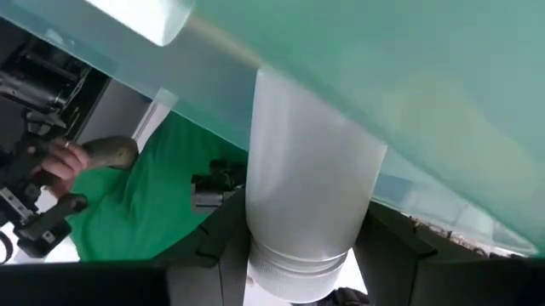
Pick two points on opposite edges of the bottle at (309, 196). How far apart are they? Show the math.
True span: about 3.7 cm
Opposite edges: (247, 176), (365, 215)
Span in pixels = sqrt((365 - 247)^2 + (215 - 176)^2) = 124 px
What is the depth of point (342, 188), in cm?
7.3
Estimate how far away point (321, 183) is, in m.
0.072
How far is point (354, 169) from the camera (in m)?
0.072
